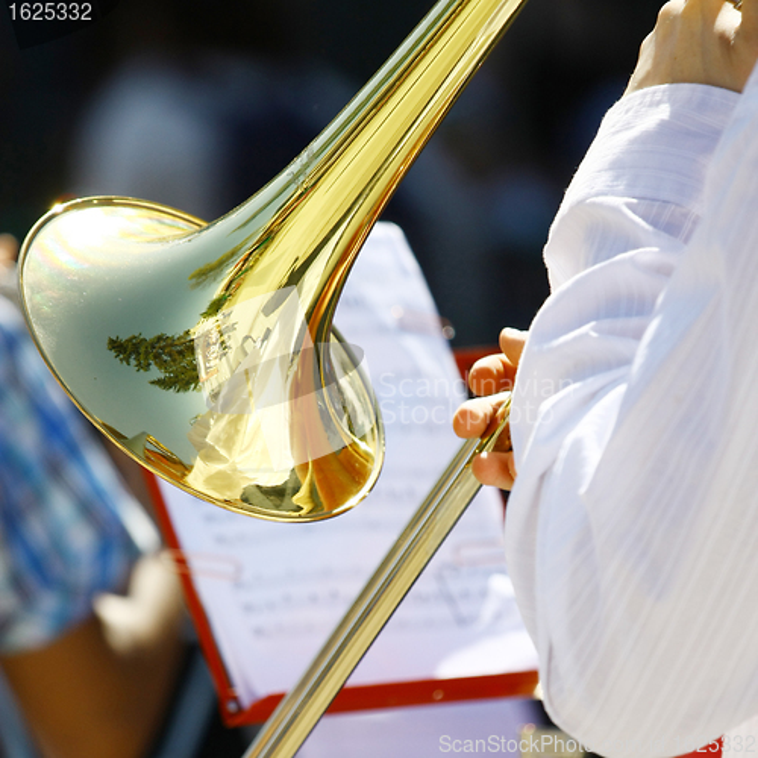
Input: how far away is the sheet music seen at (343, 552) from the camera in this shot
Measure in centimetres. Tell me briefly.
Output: Maybe 69.7 cm.
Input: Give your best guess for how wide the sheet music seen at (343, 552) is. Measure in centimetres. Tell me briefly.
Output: Probably around 21.4 cm.
